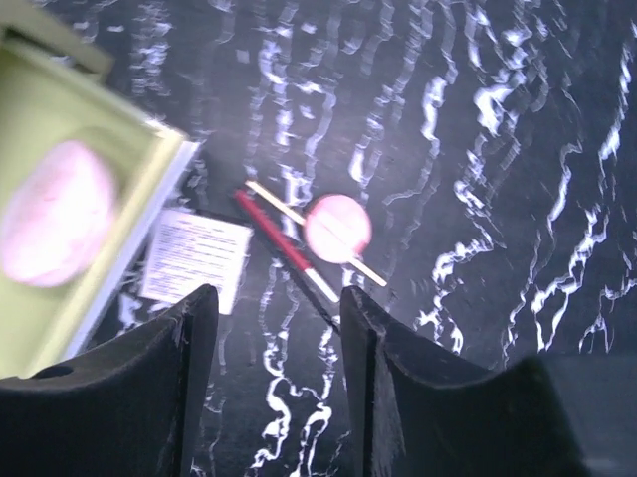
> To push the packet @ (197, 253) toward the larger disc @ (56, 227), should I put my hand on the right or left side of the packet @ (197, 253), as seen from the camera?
Right.
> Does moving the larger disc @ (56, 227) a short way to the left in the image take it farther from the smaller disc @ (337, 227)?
Yes.
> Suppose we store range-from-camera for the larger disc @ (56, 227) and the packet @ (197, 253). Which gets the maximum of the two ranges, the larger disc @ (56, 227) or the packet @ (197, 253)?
The packet.
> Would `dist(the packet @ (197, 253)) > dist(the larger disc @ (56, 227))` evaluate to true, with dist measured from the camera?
Yes.
